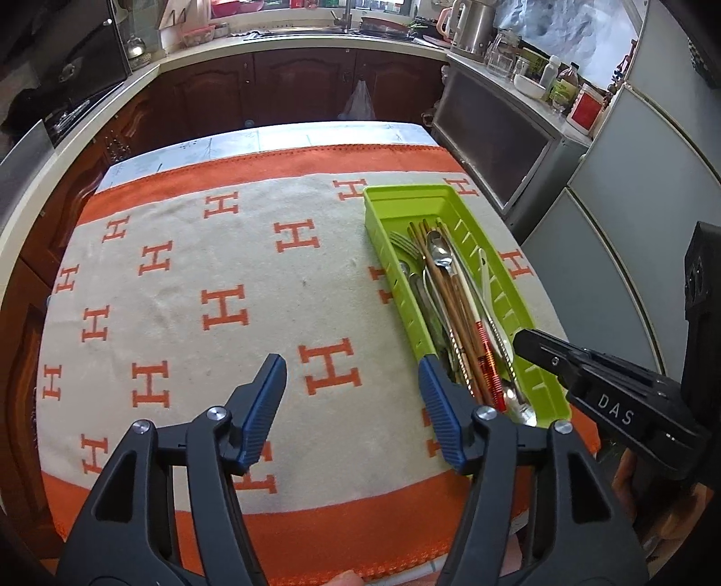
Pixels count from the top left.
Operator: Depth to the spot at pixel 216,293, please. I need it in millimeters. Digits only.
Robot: 256
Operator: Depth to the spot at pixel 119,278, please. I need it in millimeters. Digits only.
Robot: 247
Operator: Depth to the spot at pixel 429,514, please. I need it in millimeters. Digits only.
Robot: 166
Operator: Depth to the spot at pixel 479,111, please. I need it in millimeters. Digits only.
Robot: 732
